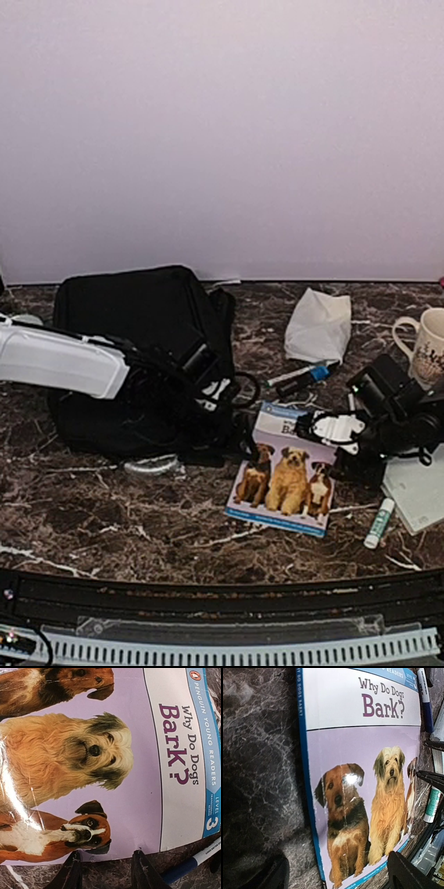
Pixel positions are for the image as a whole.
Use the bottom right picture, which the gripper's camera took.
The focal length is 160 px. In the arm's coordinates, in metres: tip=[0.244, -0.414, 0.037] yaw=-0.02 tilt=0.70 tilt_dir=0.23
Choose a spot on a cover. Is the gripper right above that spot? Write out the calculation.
Cover: pixel (353, 786)
Where the gripper would land: (321, 847)
Error right in the image ≈ 0.028 m
Error up in the image ≈ 0.042 m
Image right, in the arm's axes = (cos(yaw), sin(yaw)) = (cos(-0.02), sin(-0.02)) = (1.000, -0.020)
Image up, in the arm's axes = (-sin(yaw), cos(yaw)) = (0.020, 1.000)
Move = error right × image right + error up × image up = 0.028 × (1.000, -0.020) + 0.042 × (0.020, 1.000) = (0.029, 0.041) m
Target = tip + move = (0.244, -0.414) + (0.029, 0.041) = (0.273, -0.373) m
Distance to move = √(0.029² + 0.041²) = 0.050 m
Lined up (within 0.02 m)? 0.050 ≥ 0.02, so no
